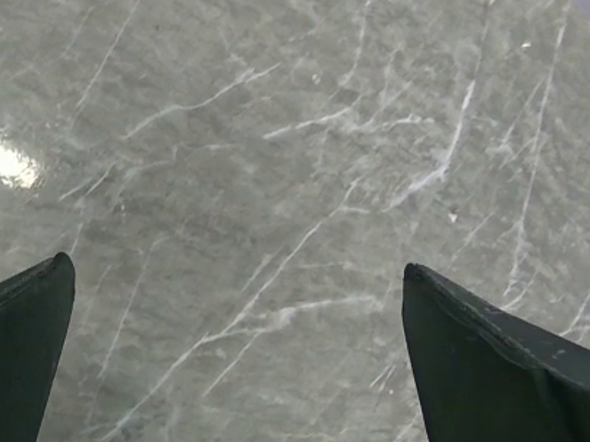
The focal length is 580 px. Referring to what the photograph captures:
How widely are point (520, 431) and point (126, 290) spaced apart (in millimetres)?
309

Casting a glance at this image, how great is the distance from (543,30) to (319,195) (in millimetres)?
322

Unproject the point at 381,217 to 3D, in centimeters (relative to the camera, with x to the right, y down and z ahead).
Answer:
(6.9, -0.3, 47.0)

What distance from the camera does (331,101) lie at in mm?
446

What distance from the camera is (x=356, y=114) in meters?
0.458

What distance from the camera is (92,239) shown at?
350 millimetres

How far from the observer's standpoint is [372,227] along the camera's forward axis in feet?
1.525

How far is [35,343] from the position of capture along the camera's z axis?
0.123 m

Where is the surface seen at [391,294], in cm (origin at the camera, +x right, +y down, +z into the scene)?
(7.8, 6.0, 47.4)

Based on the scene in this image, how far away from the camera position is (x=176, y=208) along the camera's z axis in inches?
14.90

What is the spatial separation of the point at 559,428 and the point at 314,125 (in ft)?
1.233

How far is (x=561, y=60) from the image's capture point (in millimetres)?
596

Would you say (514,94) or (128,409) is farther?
(514,94)

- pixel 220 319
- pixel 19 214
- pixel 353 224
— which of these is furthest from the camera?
pixel 353 224

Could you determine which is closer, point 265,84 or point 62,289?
point 62,289

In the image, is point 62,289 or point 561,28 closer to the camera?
point 62,289

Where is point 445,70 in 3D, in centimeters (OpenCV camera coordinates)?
(13.3, -13.3, 51.1)

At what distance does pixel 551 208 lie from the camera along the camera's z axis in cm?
58.3

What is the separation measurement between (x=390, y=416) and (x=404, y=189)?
0.606ft

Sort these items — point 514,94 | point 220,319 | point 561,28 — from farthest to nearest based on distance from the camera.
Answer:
point 561,28, point 514,94, point 220,319

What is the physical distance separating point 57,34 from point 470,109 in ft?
1.172

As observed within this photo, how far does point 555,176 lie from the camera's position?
1.930ft

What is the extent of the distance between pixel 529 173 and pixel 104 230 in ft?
1.344
